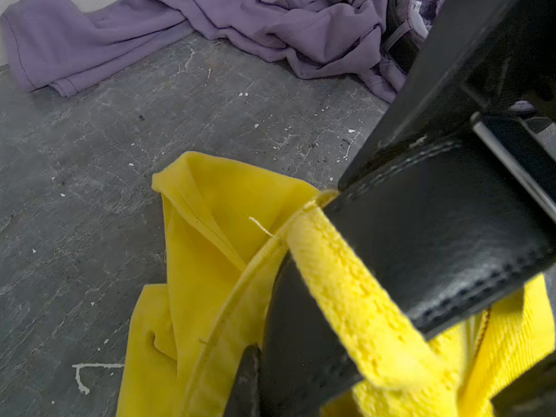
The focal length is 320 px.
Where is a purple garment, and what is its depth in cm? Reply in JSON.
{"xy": [307, 17], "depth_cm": 45.4}
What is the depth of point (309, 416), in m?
0.072
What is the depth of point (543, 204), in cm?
7.3
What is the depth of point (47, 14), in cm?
39.1
